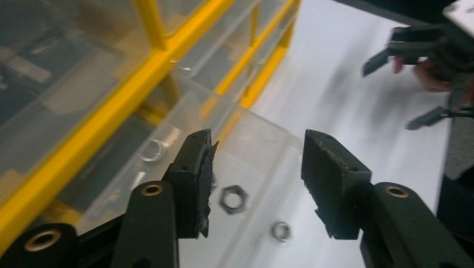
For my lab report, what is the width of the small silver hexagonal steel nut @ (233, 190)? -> 3.5 cm wide.
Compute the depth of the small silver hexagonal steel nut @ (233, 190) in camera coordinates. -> That's 31.9 cm.
